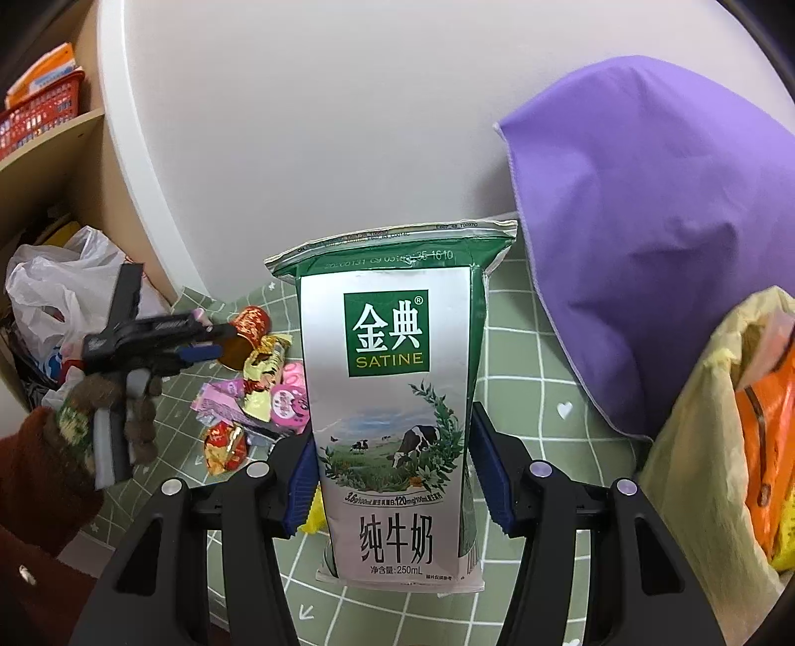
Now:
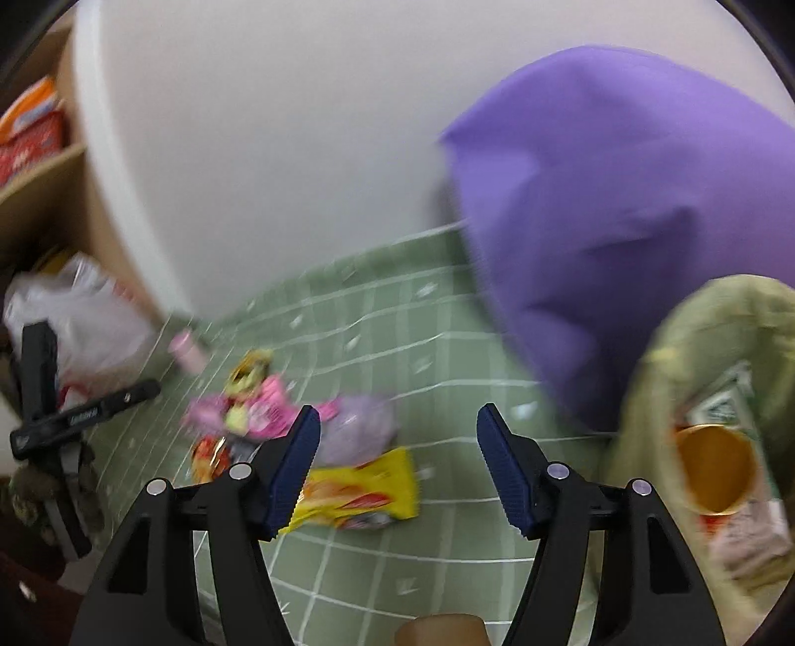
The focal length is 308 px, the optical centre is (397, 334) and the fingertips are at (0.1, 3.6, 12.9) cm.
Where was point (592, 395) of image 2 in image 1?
[629, 399]
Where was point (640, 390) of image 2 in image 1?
[699, 389]
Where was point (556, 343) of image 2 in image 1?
[597, 344]
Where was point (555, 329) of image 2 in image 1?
[597, 331]
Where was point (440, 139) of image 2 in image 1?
[494, 130]
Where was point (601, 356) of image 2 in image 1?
[635, 362]
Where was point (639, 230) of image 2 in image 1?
[686, 240]
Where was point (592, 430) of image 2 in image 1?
[626, 432]
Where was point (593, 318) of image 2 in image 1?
[632, 323]
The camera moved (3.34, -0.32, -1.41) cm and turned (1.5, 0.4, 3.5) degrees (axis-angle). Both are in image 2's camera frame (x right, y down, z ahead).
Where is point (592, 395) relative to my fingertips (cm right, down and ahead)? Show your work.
Same point in image 1: (629, 399)
Lens distortion: too large to triangulate
Depth ≈ 22.7 cm
Right of the camera ≈ 17.2 cm
Down from the camera ≈ 5.4 cm
From the fingertips = (right, down, depth) - fingertips = (17.2, 5.4, 22.7) - (0.1, 3.6, 12.9) = (17.1, 1.8, 9.8) cm
If I closed now, would that point be between the fingertips? no
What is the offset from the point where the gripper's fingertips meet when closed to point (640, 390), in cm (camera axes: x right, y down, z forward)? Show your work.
Same point in image 1: (699, 389)
Lens distortion: too large to triangulate
Depth ≈ 12.1 cm
Right of the camera ≈ 12.6 cm
Down from the camera ≈ 2.9 cm
From the fingertips = (right, down, depth) - fingertips = (12.6, 2.9, 12.1) - (0.1, 3.6, 12.9) = (12.5, -0.7, -0.8) cm
If I closed now, would that point be between the fingertips? no
